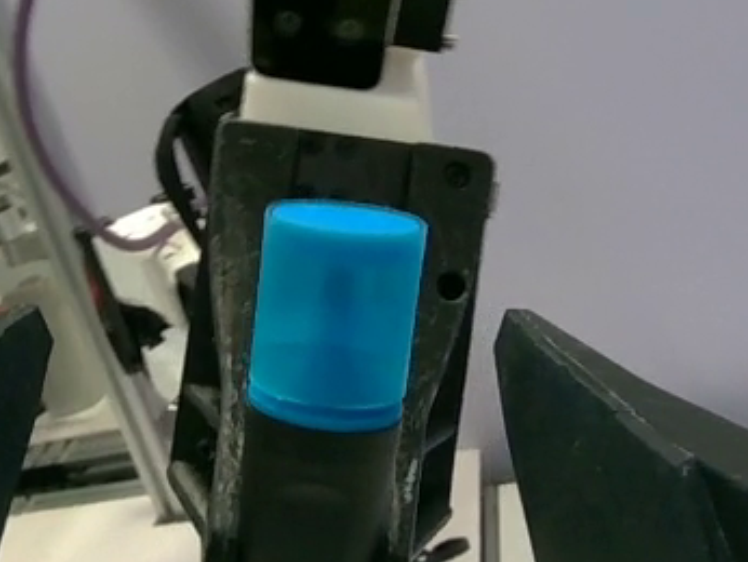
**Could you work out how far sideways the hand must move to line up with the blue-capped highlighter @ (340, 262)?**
Right by 1.2 centimeters.

